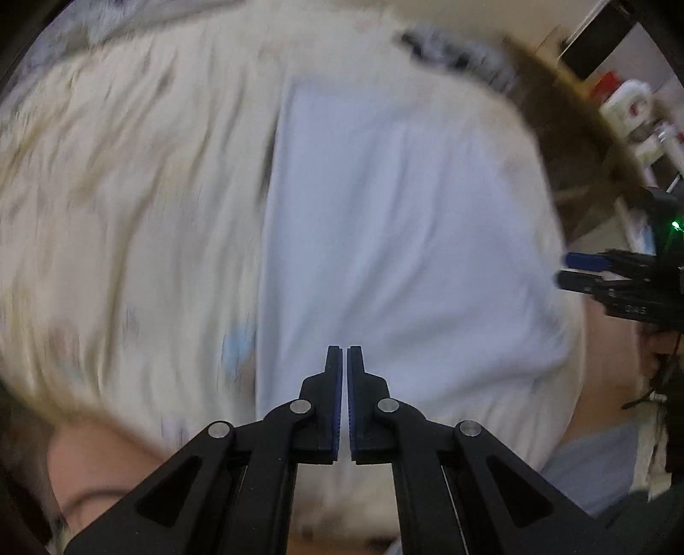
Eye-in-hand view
Is the pale blue garment @ (397,239) located more distant from the camera compared to the point at (419,182)? Answer yes or no. -> no
Quick sanity check: the point at (435,298) more than 10 centimetres out from the camera? Answer yes or no. -> yes
I need to know if the point at (503,350) is closer than 8 centimetres to the camera. Answer yes or no. -> no
In the actual world, the pale blue garment @ (397,239) is how far from the point at (418,287) (centimeters)? -> 4.4 centimetres
how far apart the point at (503,350) and the point at (324,199)
Answer in centimeters. -> 21.1 centimetres
Determine whether the point at (224,267) or the point at (418,287) is closer to the camera. -> the point at (224,267)
Can you estimate how far the point at (419,182) is from the point at (435,298) (centimeters)? -> 12.4 centimetres
